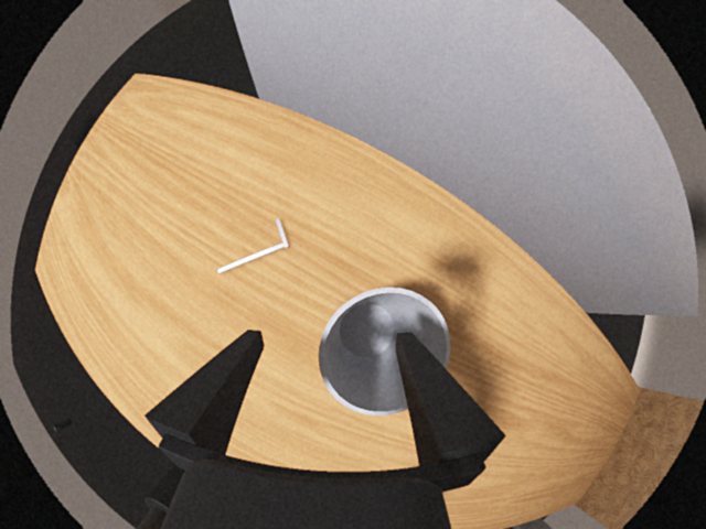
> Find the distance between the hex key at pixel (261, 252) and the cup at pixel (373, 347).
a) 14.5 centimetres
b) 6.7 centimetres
a
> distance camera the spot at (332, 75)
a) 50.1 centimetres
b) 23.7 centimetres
a
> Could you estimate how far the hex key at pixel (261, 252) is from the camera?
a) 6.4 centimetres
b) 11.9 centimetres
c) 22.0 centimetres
c
